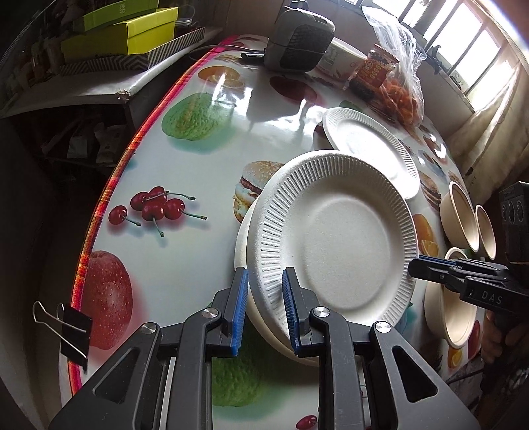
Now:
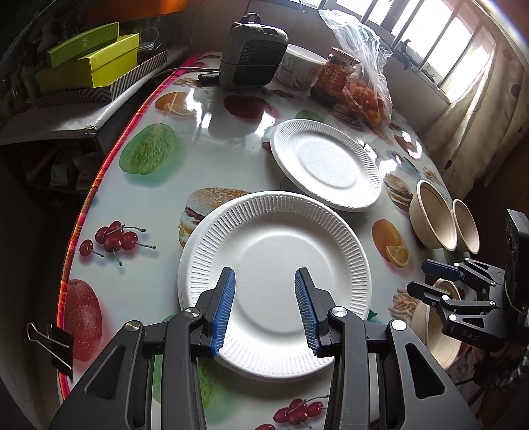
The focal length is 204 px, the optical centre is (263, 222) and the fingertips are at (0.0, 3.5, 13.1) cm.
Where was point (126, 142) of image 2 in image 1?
[169, 106]
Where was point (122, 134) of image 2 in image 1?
[162, 99]
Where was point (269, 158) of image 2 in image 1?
[321, 141]
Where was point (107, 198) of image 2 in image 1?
[147, 162]
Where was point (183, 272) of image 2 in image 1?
[241, 245]
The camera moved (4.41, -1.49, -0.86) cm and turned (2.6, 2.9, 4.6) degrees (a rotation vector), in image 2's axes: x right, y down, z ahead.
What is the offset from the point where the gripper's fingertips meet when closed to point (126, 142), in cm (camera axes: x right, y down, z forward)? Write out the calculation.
Same point in image 1: (169, 106)
Lens distortion: too large to triangulate
Estimated depth: about 20.7 cm
Right of the camera: about -17.9 cm
Down from the camera: about -10.5 cm
From the fingertips = (right, down, depth) - fingertips = (-17.9, -10.5, 20.7) - (0.0, 3.5, 13.1) = (-17.9, -14.0, 7.6) cm
Is that point where the fingertips would close? no
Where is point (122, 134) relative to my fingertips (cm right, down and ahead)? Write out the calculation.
Same point in image 1: (162, 99)
Lens distortion: too large to triangulate
Estimated depth: about 21.4 cm
Right of the camera: about -19.7 cm
Down from the camera: about -12.3 cm
From the fingertips = (right, down, depth) - fingertips = (-19.7, -12.3, 21.4) - (0.0, 3.5, 13.1) = (-19.7, -15.8, 8.3) cm
Is that point where the fingertips would close? no
